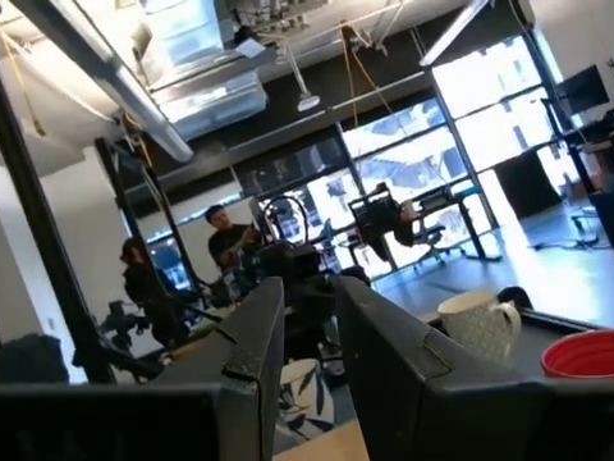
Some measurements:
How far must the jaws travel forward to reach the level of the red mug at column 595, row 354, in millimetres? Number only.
218

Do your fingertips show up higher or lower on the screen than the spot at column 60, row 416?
higher

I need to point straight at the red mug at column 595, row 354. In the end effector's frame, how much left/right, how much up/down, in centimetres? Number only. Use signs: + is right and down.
+27.7, +18.4

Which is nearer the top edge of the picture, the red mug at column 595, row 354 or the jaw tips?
the jaw tips

